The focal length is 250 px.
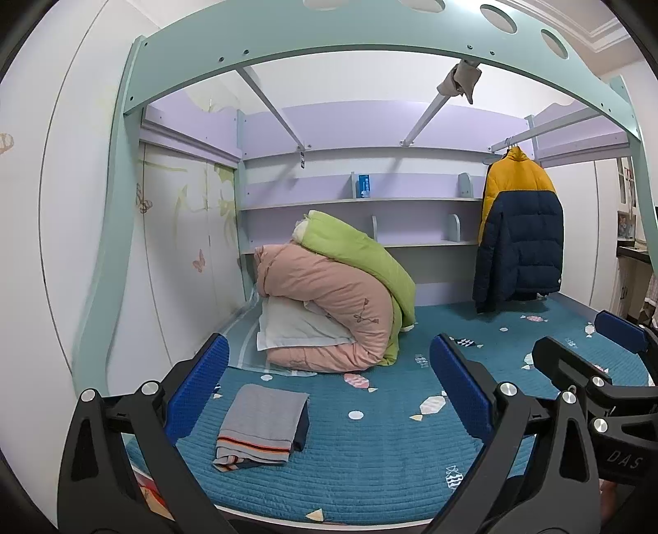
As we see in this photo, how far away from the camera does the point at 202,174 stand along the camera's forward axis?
0.949 m

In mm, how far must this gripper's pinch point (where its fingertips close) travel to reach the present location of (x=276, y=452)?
510

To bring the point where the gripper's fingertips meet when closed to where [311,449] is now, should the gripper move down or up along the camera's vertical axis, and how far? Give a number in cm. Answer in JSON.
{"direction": "down", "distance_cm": 41.8}

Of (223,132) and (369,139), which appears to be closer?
(223,132)

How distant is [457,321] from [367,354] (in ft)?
2.021

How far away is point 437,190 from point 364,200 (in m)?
0.445

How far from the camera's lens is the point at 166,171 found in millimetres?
716

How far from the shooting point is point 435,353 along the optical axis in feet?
0.337

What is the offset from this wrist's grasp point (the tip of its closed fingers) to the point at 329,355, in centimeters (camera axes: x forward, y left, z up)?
(68.9, 0.1, -27.1)

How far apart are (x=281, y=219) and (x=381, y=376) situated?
95.2 cm

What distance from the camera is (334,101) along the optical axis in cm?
119.8

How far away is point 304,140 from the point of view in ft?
4.093

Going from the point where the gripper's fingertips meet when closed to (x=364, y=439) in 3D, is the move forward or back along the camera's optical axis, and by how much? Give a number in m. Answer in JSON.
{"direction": "forward", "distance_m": 0.392}

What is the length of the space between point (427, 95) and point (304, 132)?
756 millimetres

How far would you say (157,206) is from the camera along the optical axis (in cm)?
68.8

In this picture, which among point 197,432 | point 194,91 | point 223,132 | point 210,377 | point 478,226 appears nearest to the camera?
point 210,377

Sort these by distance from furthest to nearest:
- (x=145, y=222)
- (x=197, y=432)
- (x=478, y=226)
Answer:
(x=478, y=226) → (x=145, y=222) → (x=197, y=432)

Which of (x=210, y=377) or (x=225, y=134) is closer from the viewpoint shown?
(x=210, y=377)

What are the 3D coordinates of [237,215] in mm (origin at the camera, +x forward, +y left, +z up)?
(1317, 507, 277)

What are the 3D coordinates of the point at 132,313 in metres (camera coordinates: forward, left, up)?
(0.561, 0.573, -0.142)

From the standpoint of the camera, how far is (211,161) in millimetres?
1009

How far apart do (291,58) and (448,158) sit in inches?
44.17

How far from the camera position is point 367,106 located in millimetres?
1175

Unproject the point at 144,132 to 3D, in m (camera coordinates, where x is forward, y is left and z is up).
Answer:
(0.536, 0.567, 0.404)

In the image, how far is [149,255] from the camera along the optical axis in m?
0.654

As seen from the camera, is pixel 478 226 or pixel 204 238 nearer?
pixel 204 238

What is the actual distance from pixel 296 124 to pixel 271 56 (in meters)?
0.915
